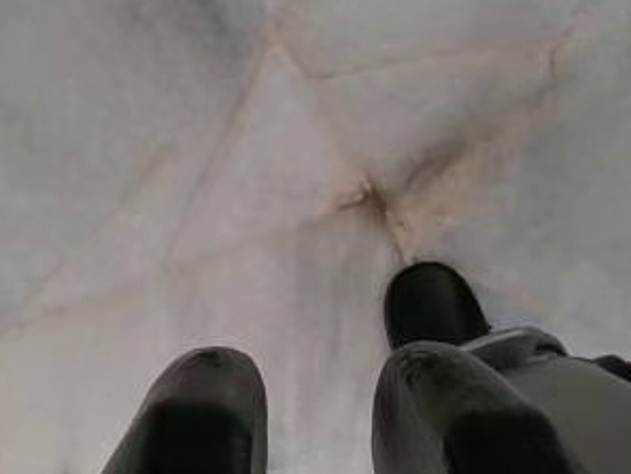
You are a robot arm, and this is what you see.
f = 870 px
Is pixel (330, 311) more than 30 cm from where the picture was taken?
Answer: Yep
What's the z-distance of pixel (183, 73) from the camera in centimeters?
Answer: 68.5
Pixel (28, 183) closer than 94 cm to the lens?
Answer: Yep
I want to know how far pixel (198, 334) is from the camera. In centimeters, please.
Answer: 67.7
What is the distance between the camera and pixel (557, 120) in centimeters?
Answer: 66.6
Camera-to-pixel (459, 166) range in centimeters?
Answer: 66.9
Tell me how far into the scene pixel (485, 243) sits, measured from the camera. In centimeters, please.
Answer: 66.5
